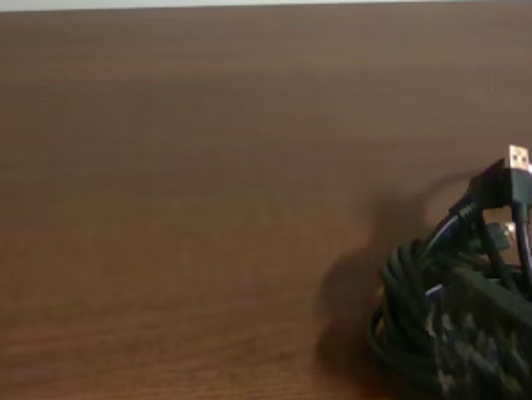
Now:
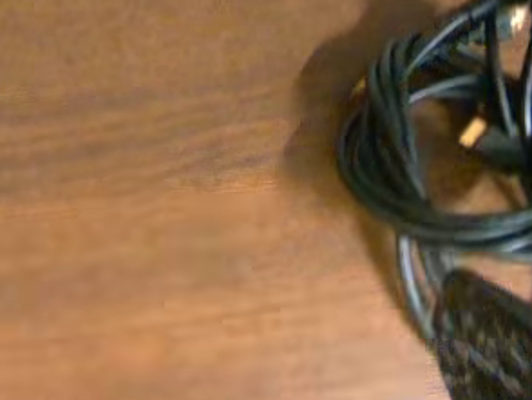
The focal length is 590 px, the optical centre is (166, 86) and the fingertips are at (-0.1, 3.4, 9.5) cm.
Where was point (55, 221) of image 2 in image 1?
out of view
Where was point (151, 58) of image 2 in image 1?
[184, 273]
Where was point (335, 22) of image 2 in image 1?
[347, 245]
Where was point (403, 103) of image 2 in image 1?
[420, 291]
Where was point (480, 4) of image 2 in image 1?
[465, 207]
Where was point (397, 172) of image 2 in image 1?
[425, 343]
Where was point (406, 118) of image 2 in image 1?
[422, 296]
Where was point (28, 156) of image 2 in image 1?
[70, 350]
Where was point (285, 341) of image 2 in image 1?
out of view
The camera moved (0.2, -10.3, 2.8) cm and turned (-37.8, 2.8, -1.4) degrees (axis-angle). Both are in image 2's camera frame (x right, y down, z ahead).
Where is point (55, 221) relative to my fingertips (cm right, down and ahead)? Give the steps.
Match in image 1: out of view, so can't triangulate
Estimated depth ≈ 25.4 cm
Right of the camera = (x − centre x) × depth / focal length = (55 − 166) × 25.4 / 590 = -4.8 cm
Down from the camera = (y − centre y) × depth / focal length = (221 − 86) × 25.4 / 590 = 5.8 cm
From the fingertips = (right, down, depth) − fingertips = (-4.8, 5.8, 25.4) − (-0.1, 3.4, 9.5) = (-4.7, 2.4, 15.9) cm
Is that point where the fingertips would close? no
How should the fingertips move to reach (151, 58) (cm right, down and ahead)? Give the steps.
Match in image 1: (184, 273)
Lens distortion: small
Corrected for the turn = (184, 273) rotated by (37.8, -2.8, 1.4) degrees = (154, -131)
Shift in y = -131 − 58 = -189 px
Pixels from centre = -131 − 86 = -217 px
Depth = (focal length × move down − pixels from centre × move ahead) / shift = (590 × (-10.3) − (-217) × 2.8) / (-189) = (-6077 − (-607.6)) / (-189) = -5469.4 / (-189) = 28.9 cm
Right of the camera = (x − centre x) × depth / focal length = (151 − 166) × 28.9 / 590 = -0.7 cm
Down from the camera = (y − centre y) × depth / focal length = (58 − 86) × 28.9 / 590 = -1.4 cm
From the fingertips = (right, down, depth) − fingertips = (-0.7, -1.4, 28.9) − (-0.1, 3.4, 9.5) = (-0.6, -4.8, 19.4) cm
Is that point where the fingertips would close? no
